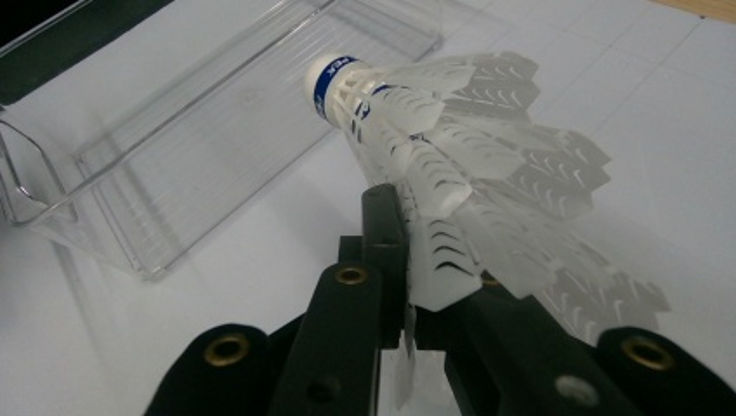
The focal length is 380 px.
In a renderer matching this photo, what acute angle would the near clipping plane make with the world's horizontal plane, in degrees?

about 32 deg

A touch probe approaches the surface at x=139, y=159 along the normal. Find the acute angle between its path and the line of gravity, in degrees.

about 0 deg

